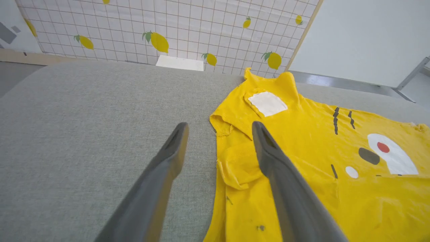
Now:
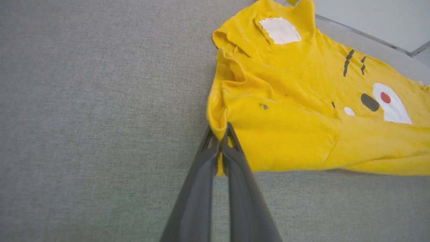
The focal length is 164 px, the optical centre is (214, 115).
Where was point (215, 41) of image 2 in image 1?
[212, 122]
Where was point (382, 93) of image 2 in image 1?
[378, 143]
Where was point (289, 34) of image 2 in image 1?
[276, 105]
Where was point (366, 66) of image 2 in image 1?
[354, 120]
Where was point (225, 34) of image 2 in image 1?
[220, 116]
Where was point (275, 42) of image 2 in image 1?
[265, 115]
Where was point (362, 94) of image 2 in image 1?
[359, 149]
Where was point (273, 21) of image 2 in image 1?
[260, 96]
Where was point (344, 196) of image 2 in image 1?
out of view
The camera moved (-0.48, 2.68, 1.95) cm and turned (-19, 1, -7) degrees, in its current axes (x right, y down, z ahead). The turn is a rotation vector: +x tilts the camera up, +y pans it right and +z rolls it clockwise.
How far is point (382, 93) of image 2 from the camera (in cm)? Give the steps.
Match in image 1: (378, 143)
Lens distortion: too large to triangulate
Depth ≈ 25.6 cm
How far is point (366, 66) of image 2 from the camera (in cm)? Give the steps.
Match in image 1: (354, 120)
Lens distortion: too large to triangulate
Depth ≈ 27.5 cm
